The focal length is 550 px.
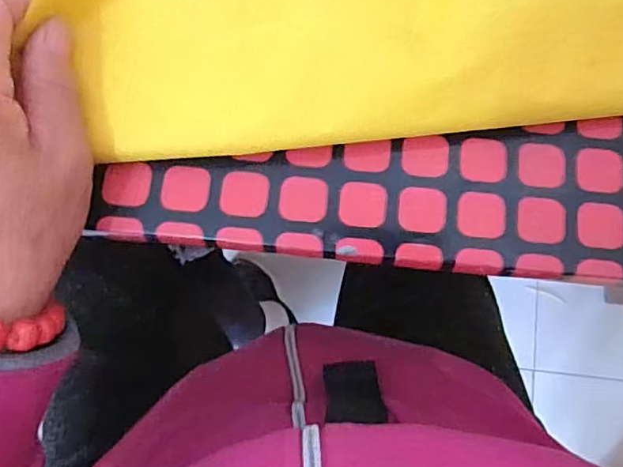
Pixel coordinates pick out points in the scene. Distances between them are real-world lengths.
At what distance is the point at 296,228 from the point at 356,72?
0.07 meters

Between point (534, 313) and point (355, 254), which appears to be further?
point (534, 313)

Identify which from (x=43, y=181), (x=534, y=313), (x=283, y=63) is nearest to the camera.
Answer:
(x=43, y=181)

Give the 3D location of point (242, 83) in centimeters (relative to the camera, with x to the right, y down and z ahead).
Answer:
(-2.9, -6.4, 22.9)

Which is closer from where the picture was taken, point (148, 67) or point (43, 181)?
point (43, 181)

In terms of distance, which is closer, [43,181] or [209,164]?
[43,181]

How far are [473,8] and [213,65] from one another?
4.45 inches

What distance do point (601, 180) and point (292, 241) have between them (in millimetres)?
138

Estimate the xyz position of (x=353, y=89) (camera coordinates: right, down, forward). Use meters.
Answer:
(0.018, -0.060, 0.224)

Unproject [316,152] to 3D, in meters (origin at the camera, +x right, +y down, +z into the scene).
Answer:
(0.003, -0.037, 0.243)

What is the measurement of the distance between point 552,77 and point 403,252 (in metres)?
0.10

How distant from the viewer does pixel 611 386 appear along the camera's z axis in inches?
37.45

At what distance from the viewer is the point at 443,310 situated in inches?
18.94

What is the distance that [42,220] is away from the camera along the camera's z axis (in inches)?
8.18

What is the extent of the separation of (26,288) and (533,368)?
2.983 feet

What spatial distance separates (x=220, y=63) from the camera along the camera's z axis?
0.23m

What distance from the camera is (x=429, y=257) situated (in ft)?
0.77

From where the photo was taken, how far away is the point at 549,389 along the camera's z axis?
3.137 feet

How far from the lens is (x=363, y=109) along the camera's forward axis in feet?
0.74

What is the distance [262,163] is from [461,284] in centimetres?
30.2

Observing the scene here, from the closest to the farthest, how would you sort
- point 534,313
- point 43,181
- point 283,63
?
point 43,181 < point 283,63 < point 534,313

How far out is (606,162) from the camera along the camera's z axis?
23.4 cm

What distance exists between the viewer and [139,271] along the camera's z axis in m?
0.49
